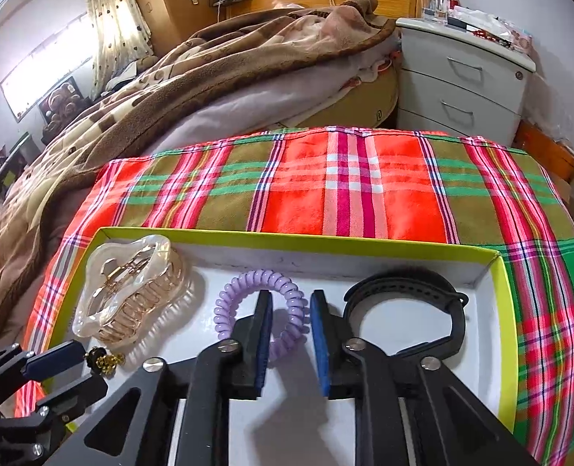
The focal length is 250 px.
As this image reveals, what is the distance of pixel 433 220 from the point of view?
0.143m

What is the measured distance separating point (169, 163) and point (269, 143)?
4.59 inches

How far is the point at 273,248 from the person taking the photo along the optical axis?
0.425 ft

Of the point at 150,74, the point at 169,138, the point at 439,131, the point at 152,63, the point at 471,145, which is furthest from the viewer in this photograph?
the point at 152,63

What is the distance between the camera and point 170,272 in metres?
0.134

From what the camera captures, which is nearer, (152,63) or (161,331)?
(161,331)

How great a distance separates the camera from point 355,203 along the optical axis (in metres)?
0.161

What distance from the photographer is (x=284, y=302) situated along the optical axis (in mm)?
130

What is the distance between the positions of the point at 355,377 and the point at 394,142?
0.189 meters

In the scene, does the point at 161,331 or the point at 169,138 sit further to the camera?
the point at 169,138

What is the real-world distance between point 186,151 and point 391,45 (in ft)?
2.259

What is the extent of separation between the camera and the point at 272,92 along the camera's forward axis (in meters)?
0.414

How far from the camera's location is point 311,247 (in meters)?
0.123

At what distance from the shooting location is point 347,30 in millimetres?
479

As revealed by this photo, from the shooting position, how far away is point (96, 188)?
0.268 metres

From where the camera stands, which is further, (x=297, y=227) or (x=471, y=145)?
(x=471, y=145)

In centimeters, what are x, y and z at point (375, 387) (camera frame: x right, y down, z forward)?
(2.5, 4.3, 5.5)

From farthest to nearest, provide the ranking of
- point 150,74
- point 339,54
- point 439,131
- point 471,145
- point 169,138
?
1. point 150,74
2. point 439,131
3. point 339,54
4. point 169,138
5. point 471,145

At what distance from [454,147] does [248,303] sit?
218 millimetres

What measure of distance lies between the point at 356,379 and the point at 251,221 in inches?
4.94

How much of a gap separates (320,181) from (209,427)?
164 millimetres

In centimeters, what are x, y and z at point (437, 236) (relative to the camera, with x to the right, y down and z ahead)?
(9.6, 0.2, 13.7)

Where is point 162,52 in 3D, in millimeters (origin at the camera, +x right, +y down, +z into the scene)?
(-1078, -1568, 1493)
